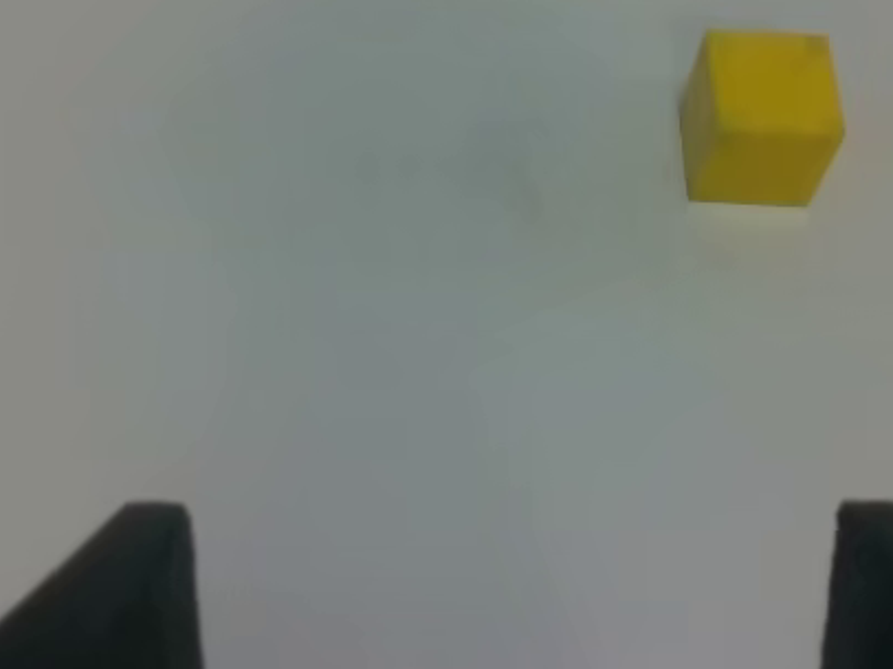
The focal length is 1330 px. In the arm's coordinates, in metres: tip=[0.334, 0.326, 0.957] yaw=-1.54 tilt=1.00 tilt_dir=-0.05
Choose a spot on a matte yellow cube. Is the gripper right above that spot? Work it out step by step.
Matte yellow cube: pixel (764, 117)
Where the gripper would land: below the picture
Offset right in the picture ≈ 0.101 m
Offset up in the picture ≈ 0.198 m
Picture right, in the arm's axes = (cos(yaw), sin(yaw)) = (cos(-1.54), sin(-1.54)) = (0.031, -1.000)
Picture up, in the arm's axes = (-sin(yaw), cos(yaw)) = (1.000, 0.031)
Move = offset right * picture right + offset up * picture up = 0.101 * (0.031, -1.000) + 0.198 * (1.000, 0.031) = (0.201, -0.095) m
New position = tip + move = (0.334, 0.326) + (0.201, -0.095) = (0.535, 0.231) m
Length of the move = sqrt(0.201^2 + (-0.095)^2) = 0.222 m
Lined up (within 0.02 m)? 0.222 >= 0.02, so no
